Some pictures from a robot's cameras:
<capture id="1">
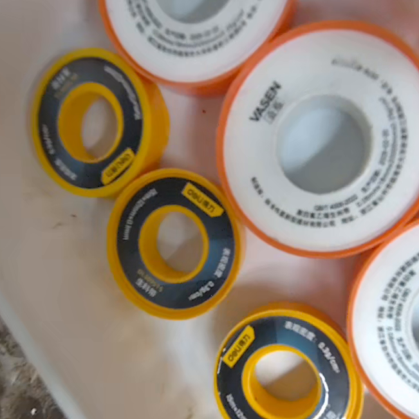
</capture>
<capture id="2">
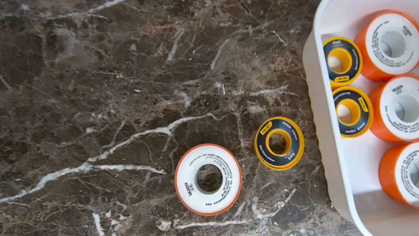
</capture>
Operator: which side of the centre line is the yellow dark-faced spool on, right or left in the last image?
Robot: Right
